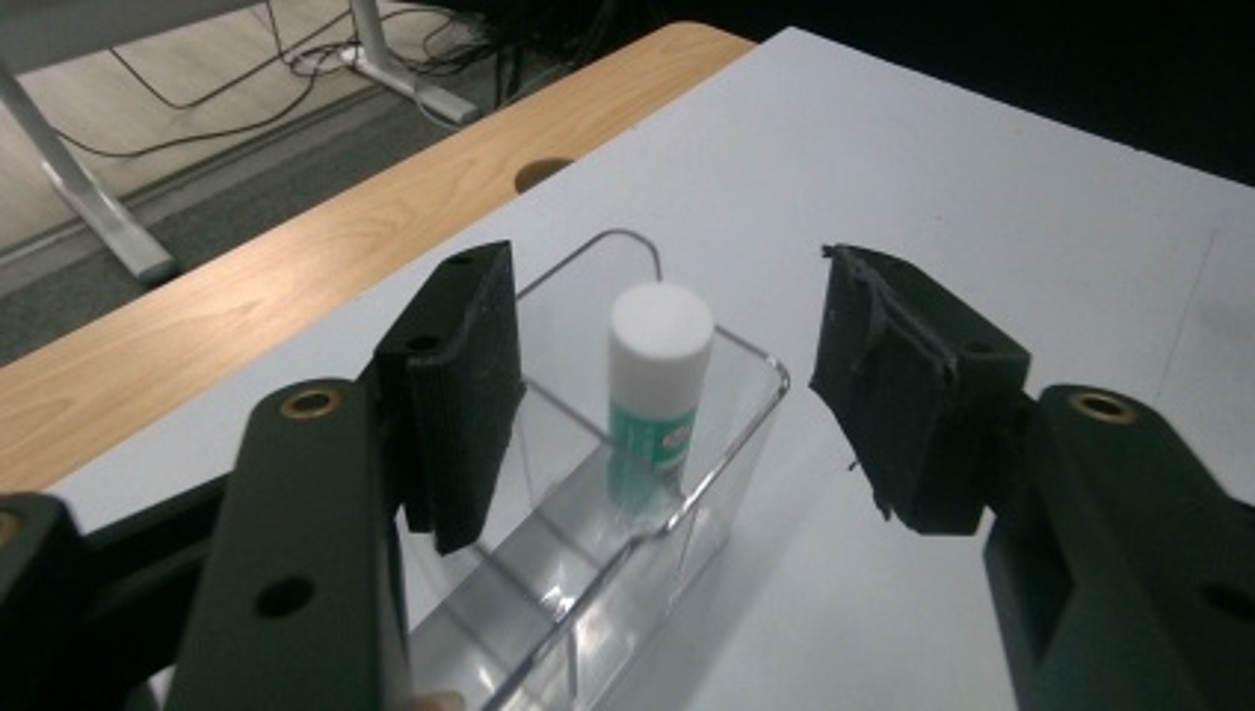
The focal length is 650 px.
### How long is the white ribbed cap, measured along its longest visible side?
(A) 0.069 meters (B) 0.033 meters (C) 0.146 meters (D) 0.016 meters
(B) 0.033 meters

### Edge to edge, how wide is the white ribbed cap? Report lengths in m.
0.023 meters

